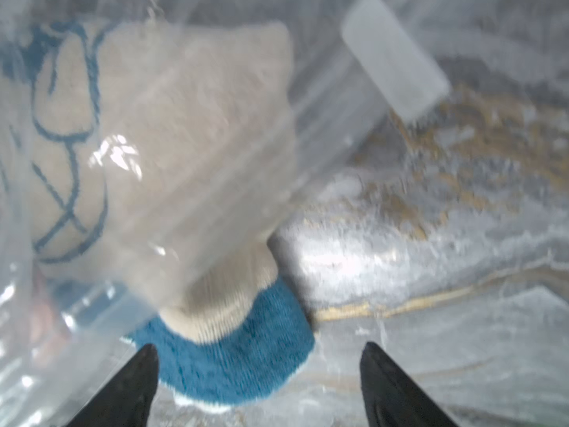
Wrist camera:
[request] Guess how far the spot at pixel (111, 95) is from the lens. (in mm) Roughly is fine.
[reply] Approximately 122 millimeters
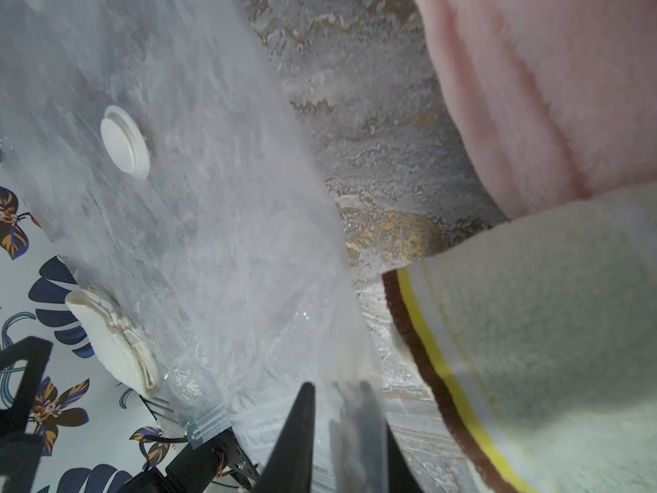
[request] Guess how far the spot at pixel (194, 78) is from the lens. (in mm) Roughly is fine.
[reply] Approximately 170 millimeters
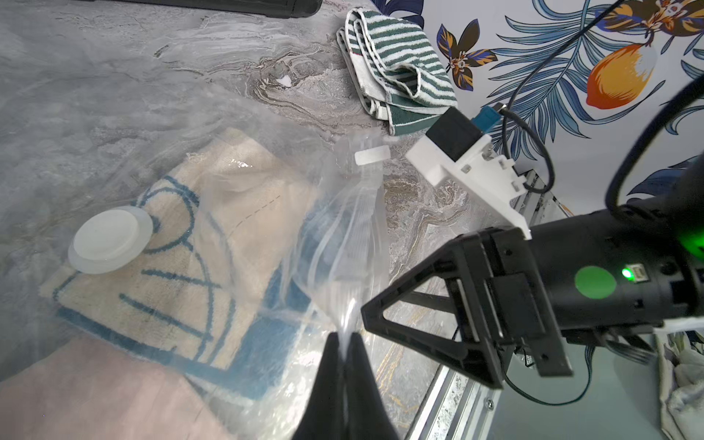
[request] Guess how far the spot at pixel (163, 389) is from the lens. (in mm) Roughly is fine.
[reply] Approximately 200 millimeters
